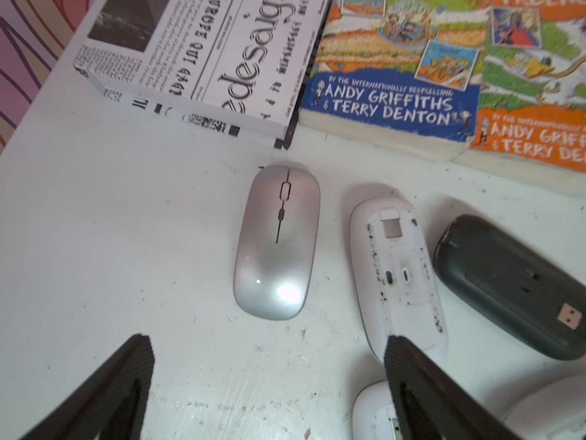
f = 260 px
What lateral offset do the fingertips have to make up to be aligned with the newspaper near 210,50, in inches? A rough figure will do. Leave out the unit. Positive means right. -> -2
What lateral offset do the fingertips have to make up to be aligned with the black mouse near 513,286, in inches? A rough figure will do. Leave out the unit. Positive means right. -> 6
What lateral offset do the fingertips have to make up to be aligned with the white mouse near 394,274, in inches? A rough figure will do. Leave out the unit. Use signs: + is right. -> 3
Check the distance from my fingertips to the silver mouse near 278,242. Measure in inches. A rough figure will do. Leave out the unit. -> 4
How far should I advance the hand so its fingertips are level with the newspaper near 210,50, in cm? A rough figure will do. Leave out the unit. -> 17
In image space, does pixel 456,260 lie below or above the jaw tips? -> above
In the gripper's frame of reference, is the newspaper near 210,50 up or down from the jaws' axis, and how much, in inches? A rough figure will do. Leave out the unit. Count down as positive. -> -4
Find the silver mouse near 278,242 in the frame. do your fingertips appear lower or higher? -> lower
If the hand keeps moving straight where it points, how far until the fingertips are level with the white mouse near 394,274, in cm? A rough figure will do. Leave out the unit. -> 8
